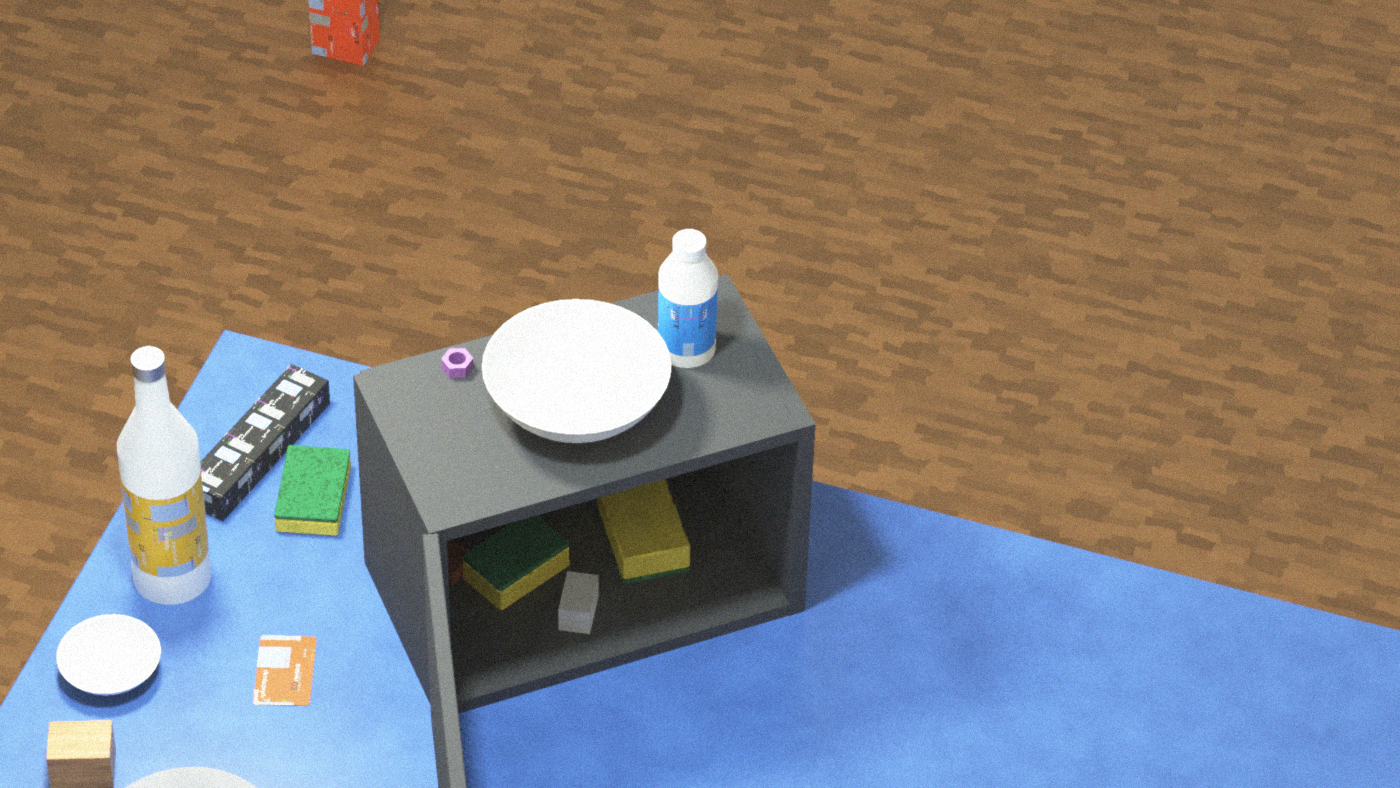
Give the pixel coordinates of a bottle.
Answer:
[162,491]

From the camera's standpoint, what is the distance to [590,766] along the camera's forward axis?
146.17 inches

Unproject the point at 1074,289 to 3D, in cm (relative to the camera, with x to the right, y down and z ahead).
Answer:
(51.5, -14.4, 546.0)

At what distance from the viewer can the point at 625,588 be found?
12.618 ft

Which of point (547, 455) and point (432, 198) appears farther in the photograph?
point (432, 198)

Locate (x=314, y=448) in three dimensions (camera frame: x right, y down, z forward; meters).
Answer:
(-0.384, 0.054, 3.955)

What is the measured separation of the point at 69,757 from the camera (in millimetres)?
3651

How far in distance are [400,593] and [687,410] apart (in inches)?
13.10

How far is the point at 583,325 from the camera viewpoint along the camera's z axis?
3.704 m

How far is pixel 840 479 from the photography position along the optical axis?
5202mm

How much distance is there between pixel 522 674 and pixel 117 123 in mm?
2106

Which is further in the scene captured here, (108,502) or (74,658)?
(108,502)

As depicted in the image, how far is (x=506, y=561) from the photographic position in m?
3.821

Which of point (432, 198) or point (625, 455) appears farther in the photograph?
point (432, 198)

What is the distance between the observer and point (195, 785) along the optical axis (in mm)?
3671

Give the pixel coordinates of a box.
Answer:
[261, 438]

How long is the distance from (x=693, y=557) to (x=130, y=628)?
0.548 m

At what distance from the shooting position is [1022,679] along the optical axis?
3.797 metres

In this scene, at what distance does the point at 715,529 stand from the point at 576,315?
316 mm
